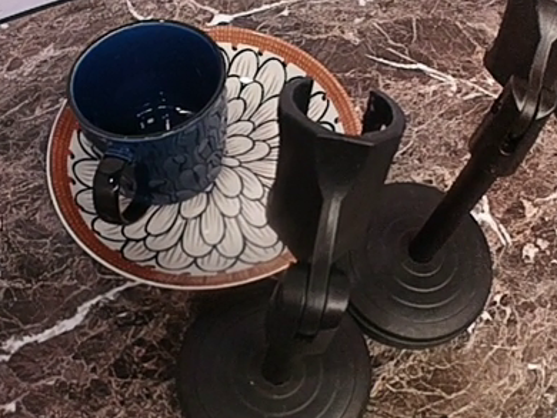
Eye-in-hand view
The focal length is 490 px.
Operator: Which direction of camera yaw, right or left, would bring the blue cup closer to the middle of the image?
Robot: left
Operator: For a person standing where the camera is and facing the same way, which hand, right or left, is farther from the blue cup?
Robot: right
